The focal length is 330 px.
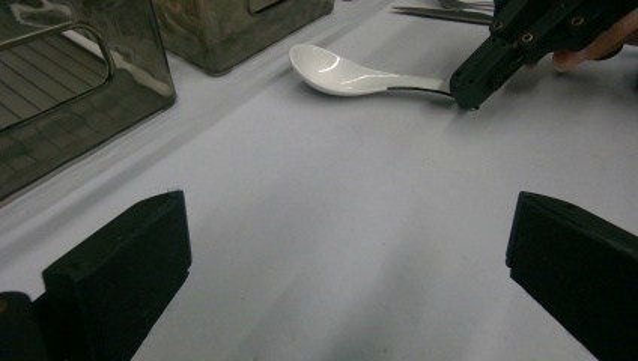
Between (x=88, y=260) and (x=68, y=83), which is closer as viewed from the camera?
(x=88, y=260)

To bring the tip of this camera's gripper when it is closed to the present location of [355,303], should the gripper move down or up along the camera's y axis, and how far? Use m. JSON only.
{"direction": "down", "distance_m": 0.045}

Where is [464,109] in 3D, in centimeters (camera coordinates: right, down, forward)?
(10.2, -5.0, 22.8)

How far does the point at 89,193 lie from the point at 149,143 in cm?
4.0

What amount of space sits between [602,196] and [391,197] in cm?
12.7

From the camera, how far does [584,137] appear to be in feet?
0.726

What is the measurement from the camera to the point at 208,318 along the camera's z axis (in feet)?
0.426

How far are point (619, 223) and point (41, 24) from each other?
0.952 feet

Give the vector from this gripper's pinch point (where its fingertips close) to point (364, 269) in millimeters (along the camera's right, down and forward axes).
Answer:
(11, 33, 35)

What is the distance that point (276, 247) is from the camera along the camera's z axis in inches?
5.97

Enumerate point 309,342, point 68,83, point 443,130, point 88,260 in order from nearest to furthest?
point 88,260, point 309,342, point 68,83, point 443,130

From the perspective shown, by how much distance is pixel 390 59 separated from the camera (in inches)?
10.33

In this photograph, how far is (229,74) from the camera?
231 millimetres

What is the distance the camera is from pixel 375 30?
29.0cm

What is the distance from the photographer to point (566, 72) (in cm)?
27.3

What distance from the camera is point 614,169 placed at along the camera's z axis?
0.204 metres

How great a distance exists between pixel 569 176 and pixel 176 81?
0.258m

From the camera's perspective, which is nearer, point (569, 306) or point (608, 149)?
point (569, 306)

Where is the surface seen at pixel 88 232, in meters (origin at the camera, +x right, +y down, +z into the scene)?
(-0.106, 0.024, 0.148)

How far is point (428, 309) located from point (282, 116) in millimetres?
137

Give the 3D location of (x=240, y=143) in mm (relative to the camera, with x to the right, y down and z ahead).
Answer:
(-46, -22, 191)

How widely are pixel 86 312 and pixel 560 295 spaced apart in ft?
0.298

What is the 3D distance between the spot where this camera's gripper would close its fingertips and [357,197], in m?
0.061

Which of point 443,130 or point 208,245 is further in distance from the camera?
point 443,130

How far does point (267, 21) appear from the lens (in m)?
0.235

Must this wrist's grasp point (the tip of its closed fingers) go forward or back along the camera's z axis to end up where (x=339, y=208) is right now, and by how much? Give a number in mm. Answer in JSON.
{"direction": "forward", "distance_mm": 55}

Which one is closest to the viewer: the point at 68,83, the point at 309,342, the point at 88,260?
the point at 88,260
